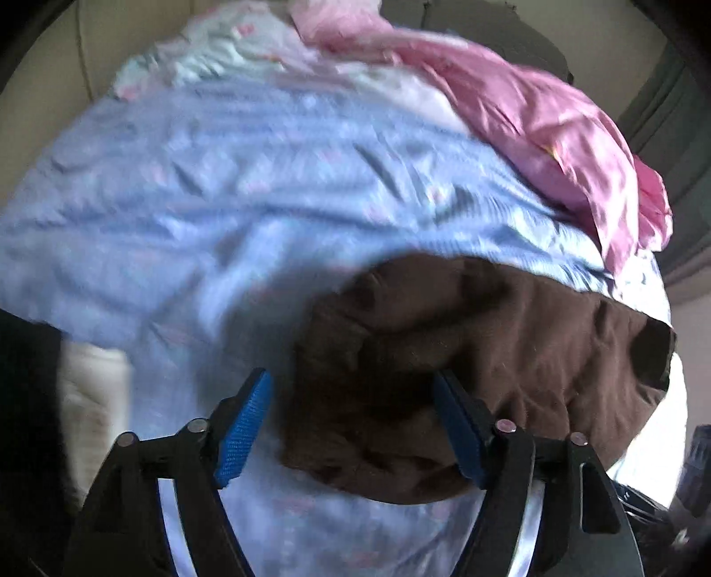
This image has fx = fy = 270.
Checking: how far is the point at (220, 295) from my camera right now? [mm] Close to 168 mm.
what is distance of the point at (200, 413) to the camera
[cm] Depth: 14.4 cm.
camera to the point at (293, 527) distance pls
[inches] Around 4.9 in.
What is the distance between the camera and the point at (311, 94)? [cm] I'd estimate 28.2 cm.
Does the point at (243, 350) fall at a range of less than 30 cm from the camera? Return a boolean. True
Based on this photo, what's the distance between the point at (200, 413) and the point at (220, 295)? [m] Roughly 0.080 m.
